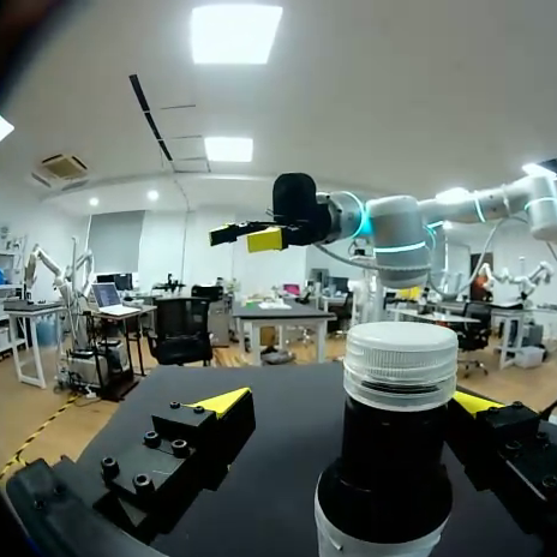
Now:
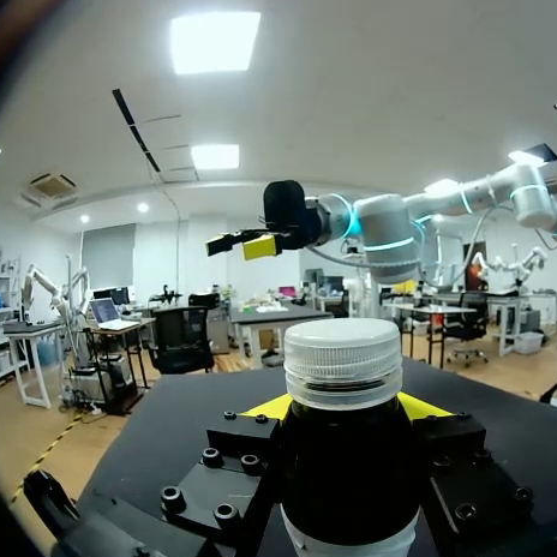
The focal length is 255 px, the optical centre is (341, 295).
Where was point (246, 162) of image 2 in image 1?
[259, 157]
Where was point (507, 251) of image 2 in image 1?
[514, 263]
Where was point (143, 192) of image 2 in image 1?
[154, 180]
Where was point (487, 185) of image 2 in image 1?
[502, 194]
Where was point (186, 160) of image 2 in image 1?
[199, 150]
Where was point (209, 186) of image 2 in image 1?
[220, 178]
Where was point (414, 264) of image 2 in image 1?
[424, 270]
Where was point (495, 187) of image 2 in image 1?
[510, 197]
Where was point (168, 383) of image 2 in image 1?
[163, 374]
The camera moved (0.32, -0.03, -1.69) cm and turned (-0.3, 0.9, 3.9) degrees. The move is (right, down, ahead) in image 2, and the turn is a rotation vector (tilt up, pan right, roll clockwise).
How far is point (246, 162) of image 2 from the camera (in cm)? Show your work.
In image 1: (259, 157)
Lens distortion: too large to triangulate
Depth ≈ 219.7 cm
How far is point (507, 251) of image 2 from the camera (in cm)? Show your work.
In image 1: (514, 263)
Lens distortion: too large to triangulate
Depth ≈ 448.1 cm
